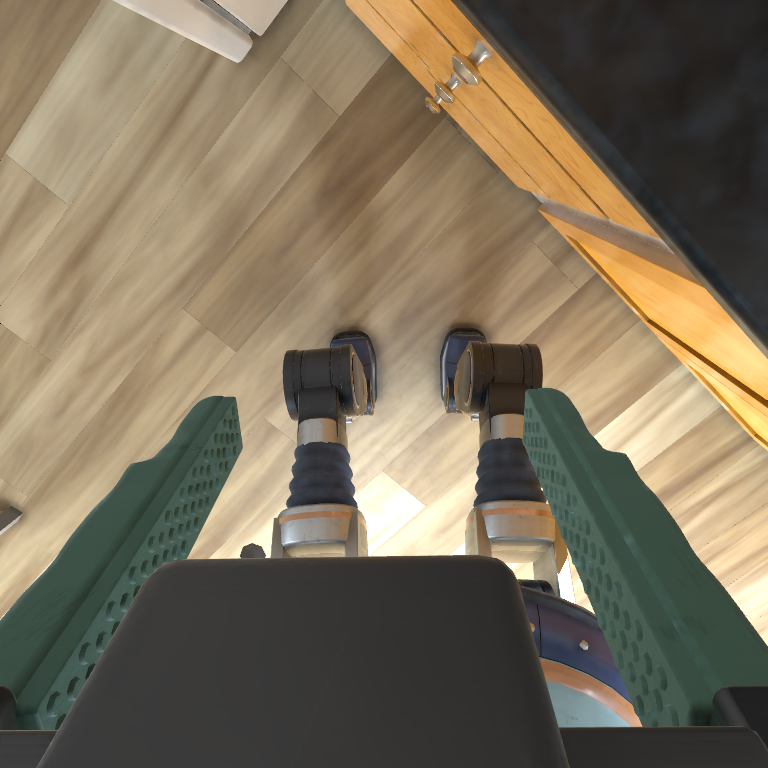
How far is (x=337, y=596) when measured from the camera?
45 millimetres

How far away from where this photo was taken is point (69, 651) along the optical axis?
3.25 inches

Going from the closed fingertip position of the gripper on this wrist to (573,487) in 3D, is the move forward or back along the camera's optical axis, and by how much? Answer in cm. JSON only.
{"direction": "back", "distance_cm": 4.9}

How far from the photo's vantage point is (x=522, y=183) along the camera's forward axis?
1011mm

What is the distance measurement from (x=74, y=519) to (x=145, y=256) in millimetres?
747

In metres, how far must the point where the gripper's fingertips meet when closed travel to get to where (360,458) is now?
1.299

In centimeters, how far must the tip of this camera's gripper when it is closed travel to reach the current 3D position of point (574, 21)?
27.1

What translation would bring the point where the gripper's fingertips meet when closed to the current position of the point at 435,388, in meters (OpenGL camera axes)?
(0.122, -0.001, -1.210)

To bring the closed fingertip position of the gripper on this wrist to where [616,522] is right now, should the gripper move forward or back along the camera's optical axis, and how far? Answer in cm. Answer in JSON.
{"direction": "back", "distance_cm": 6.4}

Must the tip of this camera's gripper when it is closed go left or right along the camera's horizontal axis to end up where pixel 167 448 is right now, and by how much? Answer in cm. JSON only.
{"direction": "left", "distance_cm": 5.0}

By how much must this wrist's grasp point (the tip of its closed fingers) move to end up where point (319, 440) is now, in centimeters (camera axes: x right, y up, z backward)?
(-8.8, -6.8, -64.3)

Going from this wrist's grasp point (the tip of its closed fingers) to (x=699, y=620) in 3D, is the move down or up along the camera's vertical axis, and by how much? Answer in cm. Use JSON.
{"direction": "down", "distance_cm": 2.3}

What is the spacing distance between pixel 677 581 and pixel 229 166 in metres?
1.262

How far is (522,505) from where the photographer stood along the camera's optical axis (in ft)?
2.440

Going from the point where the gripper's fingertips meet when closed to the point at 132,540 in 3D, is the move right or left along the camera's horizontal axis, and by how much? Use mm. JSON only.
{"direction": "left", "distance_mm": 44}

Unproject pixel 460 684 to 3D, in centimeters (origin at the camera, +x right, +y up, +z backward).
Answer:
(0.5, -1.9, -3.7)

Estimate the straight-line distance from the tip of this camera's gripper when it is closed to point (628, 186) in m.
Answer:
0.267

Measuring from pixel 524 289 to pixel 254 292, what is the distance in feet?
1.951

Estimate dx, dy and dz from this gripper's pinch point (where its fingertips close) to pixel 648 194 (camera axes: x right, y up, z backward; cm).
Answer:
(15.8, 12.2, -18.0)

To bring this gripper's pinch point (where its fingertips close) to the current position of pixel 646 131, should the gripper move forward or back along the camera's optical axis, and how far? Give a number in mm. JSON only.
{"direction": "forward", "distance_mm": 165}
